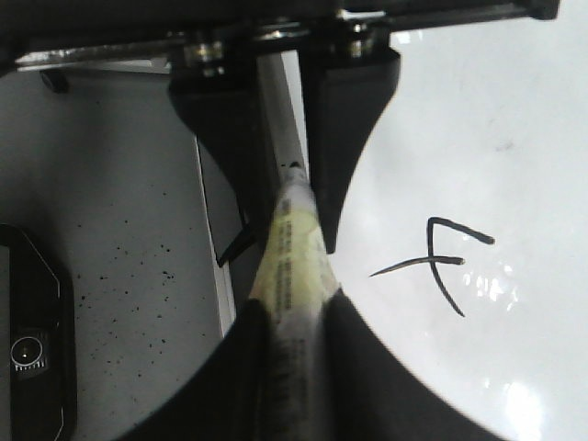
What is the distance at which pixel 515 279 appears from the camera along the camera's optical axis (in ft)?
0.797

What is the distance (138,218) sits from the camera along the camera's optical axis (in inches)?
42.74

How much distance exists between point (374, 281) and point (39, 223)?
955 millimetres

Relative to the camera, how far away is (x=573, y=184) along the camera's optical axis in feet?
0.777

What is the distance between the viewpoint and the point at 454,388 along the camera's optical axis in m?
0.249

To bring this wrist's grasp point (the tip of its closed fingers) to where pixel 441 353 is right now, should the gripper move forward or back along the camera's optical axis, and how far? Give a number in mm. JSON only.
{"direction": "forward", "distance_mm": 138}

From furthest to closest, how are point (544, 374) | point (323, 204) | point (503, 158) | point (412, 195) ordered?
1. point (412, 195)
2. point (503, 158)
3. point (544, 374)
4. point (323, 204)

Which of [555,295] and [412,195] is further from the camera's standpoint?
[412,195]

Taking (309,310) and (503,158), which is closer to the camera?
(309,310)

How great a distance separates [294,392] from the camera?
86 mm

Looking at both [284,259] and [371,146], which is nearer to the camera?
[284,259]

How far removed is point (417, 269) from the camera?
0.269 m

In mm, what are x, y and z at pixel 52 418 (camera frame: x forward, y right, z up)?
(801, -433, -367)

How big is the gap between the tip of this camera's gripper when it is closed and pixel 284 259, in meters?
0.019

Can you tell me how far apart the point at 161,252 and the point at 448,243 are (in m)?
0.919

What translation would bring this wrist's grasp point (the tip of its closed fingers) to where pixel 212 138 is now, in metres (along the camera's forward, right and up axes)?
(0.004, -0.024, 0.051)

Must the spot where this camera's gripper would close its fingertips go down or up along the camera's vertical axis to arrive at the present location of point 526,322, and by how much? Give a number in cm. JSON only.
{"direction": "down", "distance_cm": 2.6}

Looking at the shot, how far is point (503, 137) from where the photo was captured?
0.257 m

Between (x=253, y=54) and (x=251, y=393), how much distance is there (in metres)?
0.081

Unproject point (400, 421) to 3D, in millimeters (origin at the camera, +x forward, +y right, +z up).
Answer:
(64, 15, -30)

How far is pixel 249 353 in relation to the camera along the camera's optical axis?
0.086 meters

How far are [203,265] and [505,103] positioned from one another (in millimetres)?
935

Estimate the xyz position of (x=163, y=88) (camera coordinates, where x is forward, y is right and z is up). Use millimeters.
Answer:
(1222, -362, 330)

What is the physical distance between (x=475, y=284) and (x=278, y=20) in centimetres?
19.3

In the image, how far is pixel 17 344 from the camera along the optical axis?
75.6 centimetres

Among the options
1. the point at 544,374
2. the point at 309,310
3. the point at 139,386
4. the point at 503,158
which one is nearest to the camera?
the point at 309,310

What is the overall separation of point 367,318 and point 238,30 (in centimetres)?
20.9
